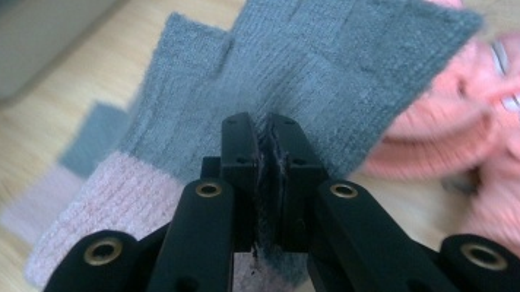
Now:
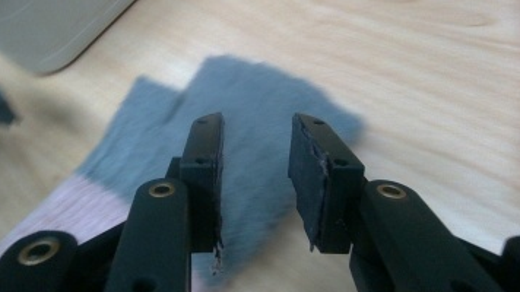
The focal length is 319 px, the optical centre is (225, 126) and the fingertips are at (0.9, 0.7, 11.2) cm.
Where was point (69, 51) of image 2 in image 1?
[14, 90]
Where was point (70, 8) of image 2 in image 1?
[16, 57]
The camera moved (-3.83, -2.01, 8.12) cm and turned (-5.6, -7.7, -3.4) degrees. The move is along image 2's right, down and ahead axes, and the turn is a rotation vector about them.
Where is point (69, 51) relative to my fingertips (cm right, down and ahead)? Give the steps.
Same point in image 1: (14, 90)
Lens distortion: small
Without the rotation = (14, 90) rotated by (5.6, 7.7, 3.4) degrees = (71, 51)
Disparity in x = 71 − 69 = 2 px, too small to triangulate
Depth by eye ≈ 22.1 cm
Right of the camera = (x − centre x) × depth ÷ focal length = (69 − 225) × 22.1 ÷ 319 = -10.8 cm
Down from the camera = (y − centre y) × depth ÷ focal length = (51 − 126) × 22.1 ÷ 319 = -5.2 cm
Offset = (right, down, depth) − fingertips = (-10.8, -5.2, 22.1) − (0.9, 0.7, 11.2) = (-11.7, -5.9, 10.9) cm
Would the fingertips close on that exact spot? no
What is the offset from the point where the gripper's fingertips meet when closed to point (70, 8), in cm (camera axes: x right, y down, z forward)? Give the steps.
Same point in image 1: (16, 57)
Lens distortion: small, but the point shifts too little to triangulate reliably
Depth by eye ≈ 20.5 cm
Right of the camera ≈ -10.1 cm
Down from the camera ≈ -7.7 cm
Offset = (right, down, depth) − fingertips = (-10.1, -7.7, 20.5) − (0.9, 0.7, 11.2) = (-11.0, -8.4, 9.3) cm
Would the fingertips close on that exact spot? no
